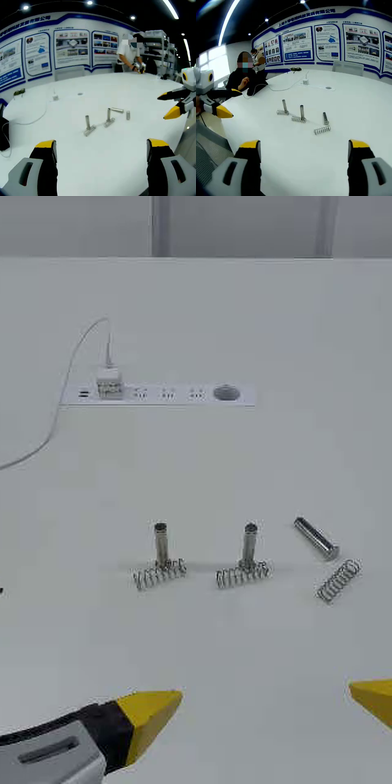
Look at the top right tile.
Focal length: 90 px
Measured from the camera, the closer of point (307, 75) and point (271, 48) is point (307, 75).
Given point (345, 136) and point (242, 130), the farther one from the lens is point (242, 130).
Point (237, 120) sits 0.34 metres from the camera.
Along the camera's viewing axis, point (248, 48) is 3.69 metres out.
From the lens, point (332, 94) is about 0.45 metres away.
